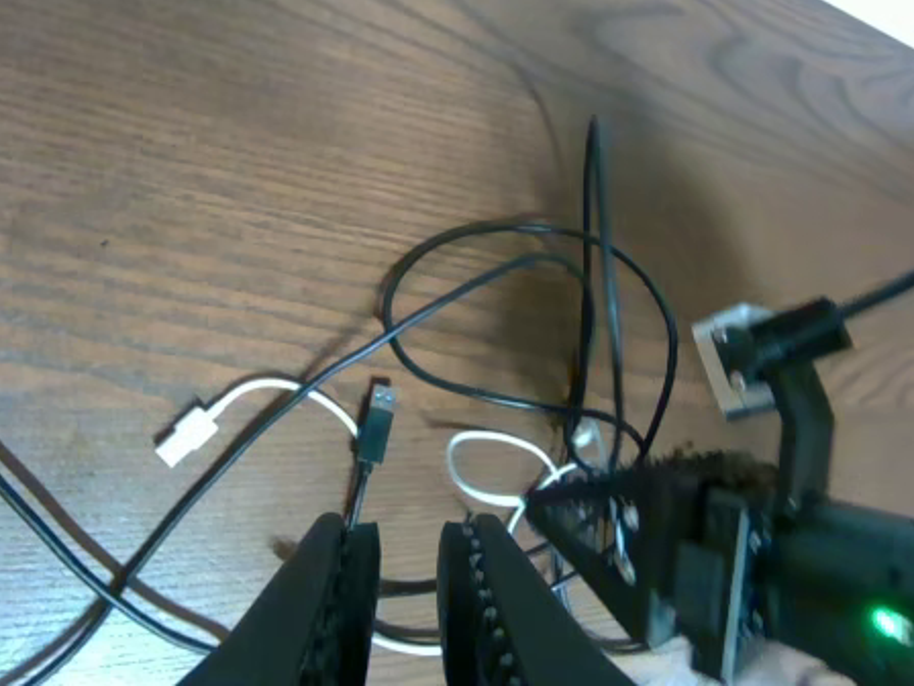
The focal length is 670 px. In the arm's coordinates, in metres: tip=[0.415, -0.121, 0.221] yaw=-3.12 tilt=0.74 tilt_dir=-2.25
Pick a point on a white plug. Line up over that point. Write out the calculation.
White plug: at (192, 431)
Spot straight below the gripper: (143, 429)
Error right in the image: about 0.021 m
Error up in the image: about -0.001 m
Image right, in the arm's axes = (cos(yaw), sin(yaw)) = (cos(-3.12), sin(-3.12)) = (-1.000, -0.022)
Image up, in the arm's axes = (-sin(yaw), cos(yaw)) = (0.022, -1.000)
Move = error right * image right + error up * image up = 0.021 * (-1.000, -0.022) + (-0.001) * (0.022, -1.000) = (-0.021, 0.001) m
New position = tip + move = (0.415, -0.121) + (-0.021, 0.001) = (0.394, -0.120) m
Length of the move = sqrt((-0.021)^2 + 0.001^2) = 0.021 m
Already lined up (within 0.02 m)? 0.021 >= 0.02, so no
